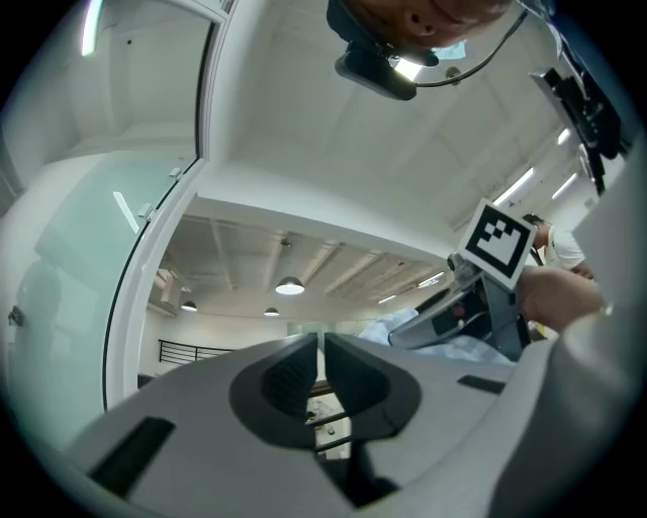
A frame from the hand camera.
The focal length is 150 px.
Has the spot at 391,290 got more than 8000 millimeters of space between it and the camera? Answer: Nope
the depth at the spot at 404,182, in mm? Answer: ~2497 millimeters
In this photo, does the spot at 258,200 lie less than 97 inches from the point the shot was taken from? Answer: Yep
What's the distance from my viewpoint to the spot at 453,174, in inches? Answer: ~89.7 inches
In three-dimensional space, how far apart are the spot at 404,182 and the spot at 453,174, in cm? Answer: ~112.8 centimeters
